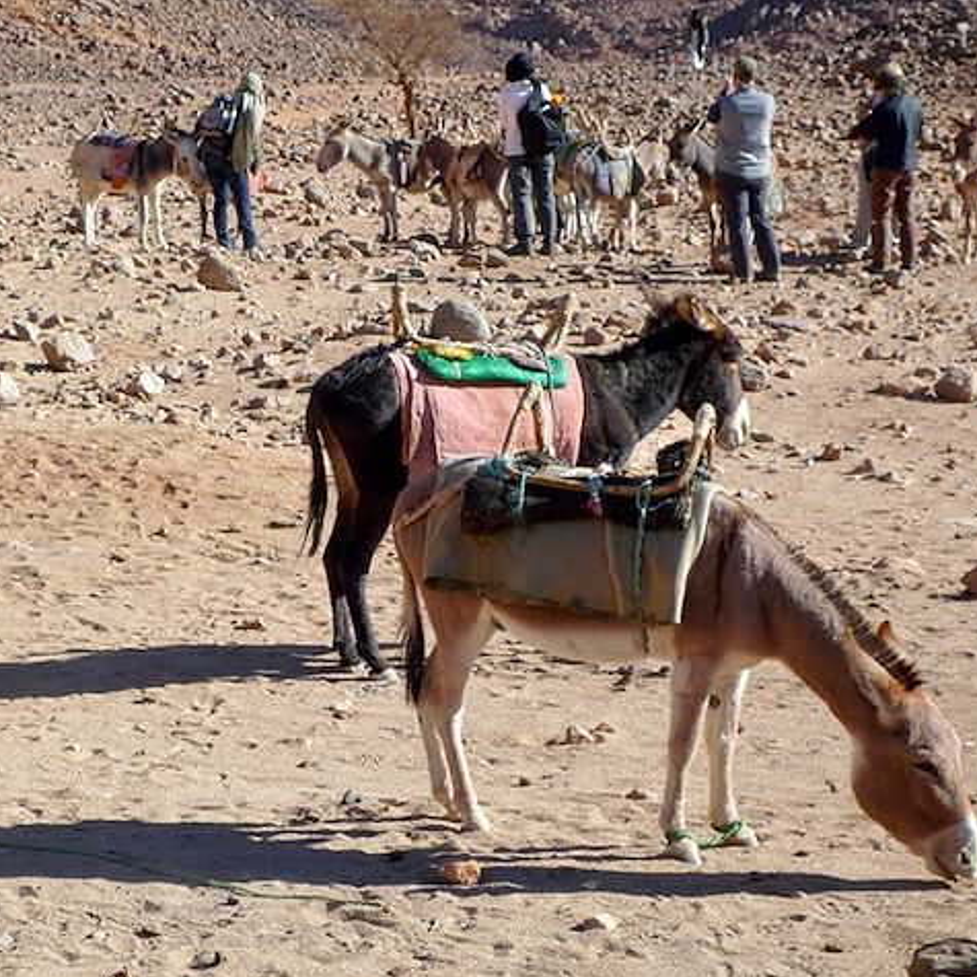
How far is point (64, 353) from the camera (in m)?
13.465
